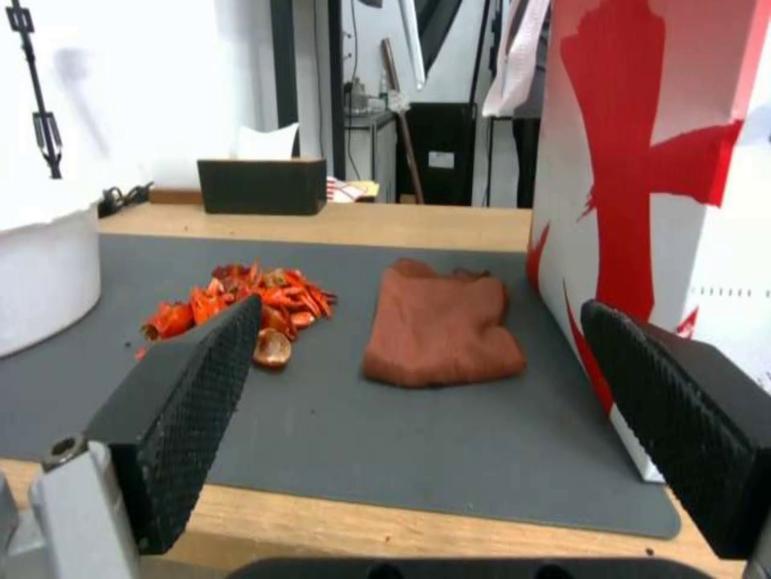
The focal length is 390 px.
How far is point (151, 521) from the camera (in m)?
0.07
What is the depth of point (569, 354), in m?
0.36
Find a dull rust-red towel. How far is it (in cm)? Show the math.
Position in the image: (440, 332)
Endpoints: (375, 316), (519, 346)
Span in the image = sqrt((519 - 375)^2 + (346 - 316)^2) = 147 px
Physical span ≈ 13.0 cm
Distance from the camera = focal length * physical span / span in the image = 390 * 13.0 / 147 = 34.5 cm
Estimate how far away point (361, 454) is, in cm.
25.9
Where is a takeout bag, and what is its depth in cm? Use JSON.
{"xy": [651, 211], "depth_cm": 23.2}
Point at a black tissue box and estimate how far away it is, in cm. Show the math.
Position in the image: (269, 187)
Endpoints: (201, 186), (325, 186)
Span in the image = 325 - 201 = 124 px
Physical span ≈ 24.2 cm
Distance from the camera = focal length * physical span / span in the image = 390 * 24.2 / 124 = 76.1 cm
